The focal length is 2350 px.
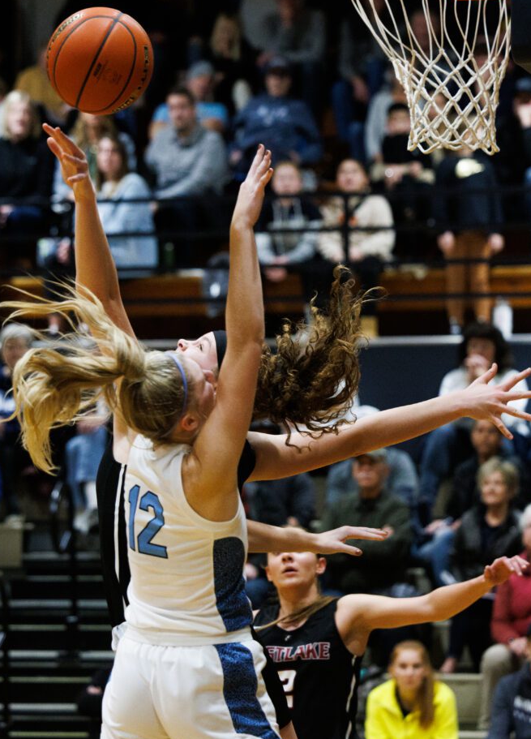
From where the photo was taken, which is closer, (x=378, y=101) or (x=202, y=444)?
(x=202, y=444)

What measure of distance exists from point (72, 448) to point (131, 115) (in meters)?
4.88

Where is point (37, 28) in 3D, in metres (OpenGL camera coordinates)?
(-2.16, 3.22, -22.22)

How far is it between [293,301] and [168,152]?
75.0 inches

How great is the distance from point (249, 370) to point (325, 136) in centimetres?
1408

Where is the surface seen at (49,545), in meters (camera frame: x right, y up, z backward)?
(-1.34, -1.09, -14.59)

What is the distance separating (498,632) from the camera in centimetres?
1169

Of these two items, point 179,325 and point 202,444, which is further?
point 179,325

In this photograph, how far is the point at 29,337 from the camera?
565 inches

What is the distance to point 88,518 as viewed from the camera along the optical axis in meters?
14.0

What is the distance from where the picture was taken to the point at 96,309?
553 centimetres

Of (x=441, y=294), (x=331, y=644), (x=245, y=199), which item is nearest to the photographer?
(x=245, y=199)

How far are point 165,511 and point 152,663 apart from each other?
1.14ft

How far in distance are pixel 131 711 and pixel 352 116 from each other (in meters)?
13.9

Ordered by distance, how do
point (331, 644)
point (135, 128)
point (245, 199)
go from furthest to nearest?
point (135, 128)
point (331, 644)
point (245, 199)

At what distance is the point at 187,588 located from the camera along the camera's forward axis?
5.43m

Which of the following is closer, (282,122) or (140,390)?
(140,390)

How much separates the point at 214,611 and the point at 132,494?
34cm

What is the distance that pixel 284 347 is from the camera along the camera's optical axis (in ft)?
20.2

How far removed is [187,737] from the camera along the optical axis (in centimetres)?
534

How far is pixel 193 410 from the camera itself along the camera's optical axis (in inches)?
216

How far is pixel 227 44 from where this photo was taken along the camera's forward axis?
19.5 m

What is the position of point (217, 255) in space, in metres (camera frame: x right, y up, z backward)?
(-0.32, 0.77, -15.94)
